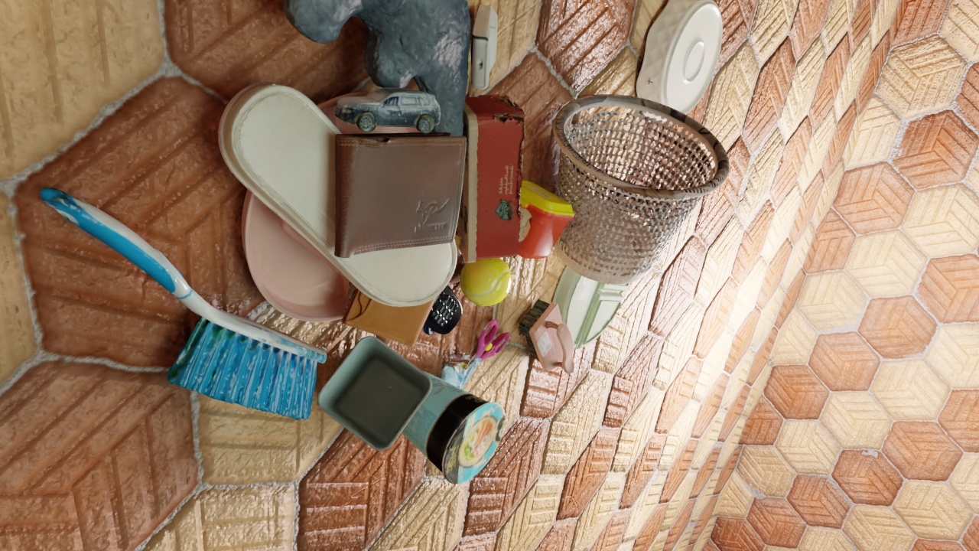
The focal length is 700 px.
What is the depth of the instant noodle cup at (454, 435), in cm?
87.2
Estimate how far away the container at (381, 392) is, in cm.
75.3
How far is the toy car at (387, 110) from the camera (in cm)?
58.4
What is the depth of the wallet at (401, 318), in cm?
72.6
